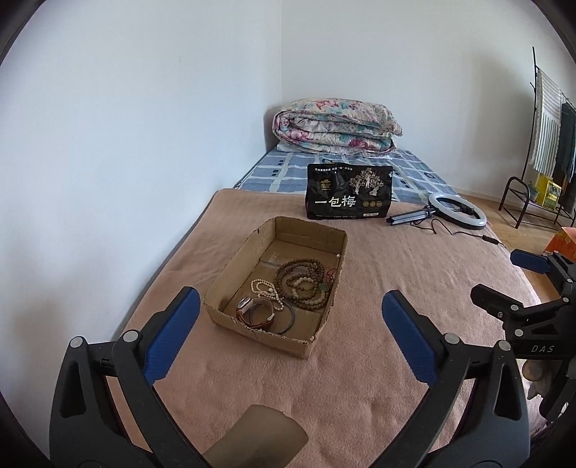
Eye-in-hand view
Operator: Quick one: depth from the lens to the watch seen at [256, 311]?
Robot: 33.9 centimeters
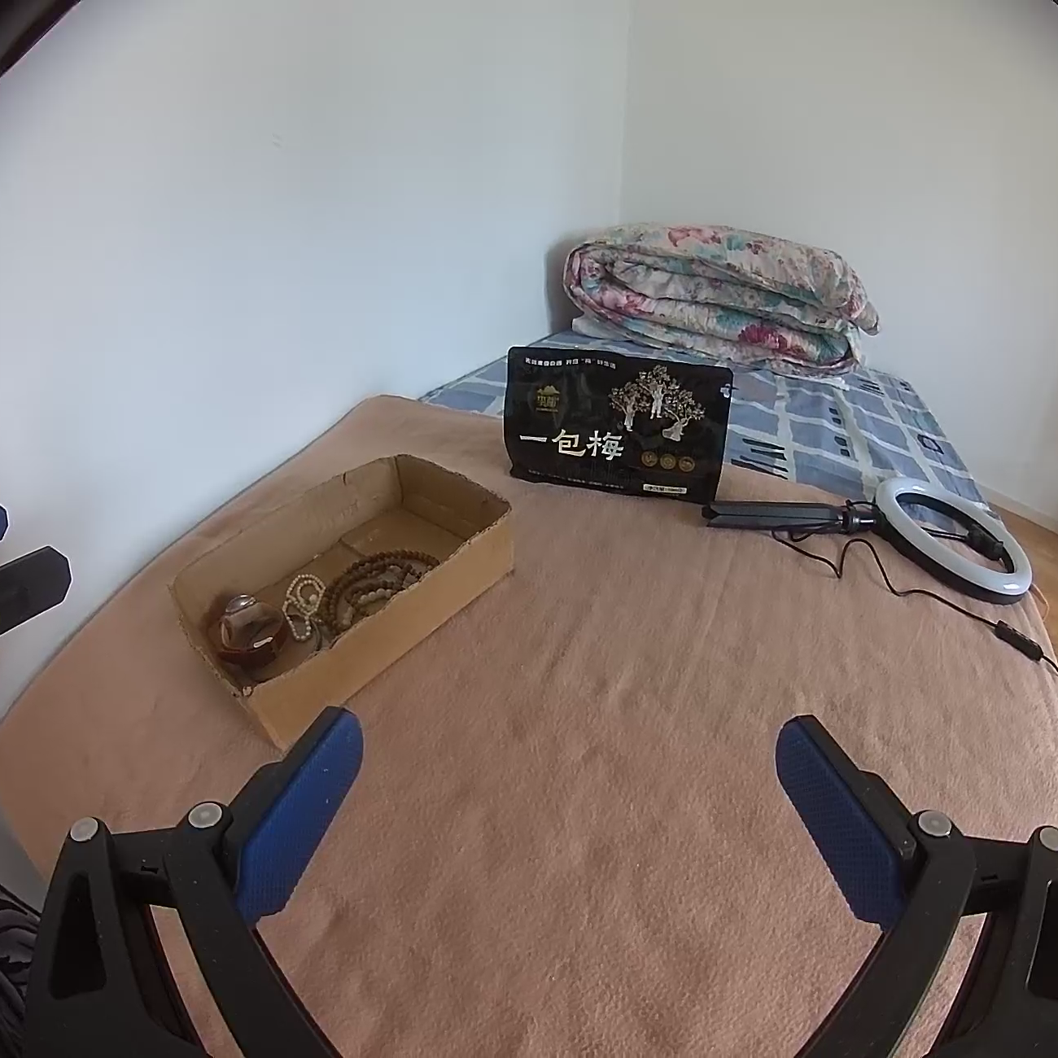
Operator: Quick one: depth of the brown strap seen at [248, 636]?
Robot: 32.9 centimeters
